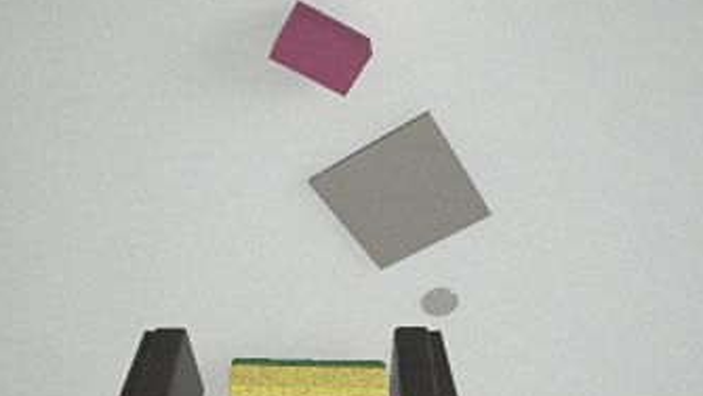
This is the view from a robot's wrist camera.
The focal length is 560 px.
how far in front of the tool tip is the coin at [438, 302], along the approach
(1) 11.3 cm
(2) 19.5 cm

2

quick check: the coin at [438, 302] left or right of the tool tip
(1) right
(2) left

1

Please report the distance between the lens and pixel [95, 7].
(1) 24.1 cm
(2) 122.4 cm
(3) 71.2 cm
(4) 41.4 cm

1

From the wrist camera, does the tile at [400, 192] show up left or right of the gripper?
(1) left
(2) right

2

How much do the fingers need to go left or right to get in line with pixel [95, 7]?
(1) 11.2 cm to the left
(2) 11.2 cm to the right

1

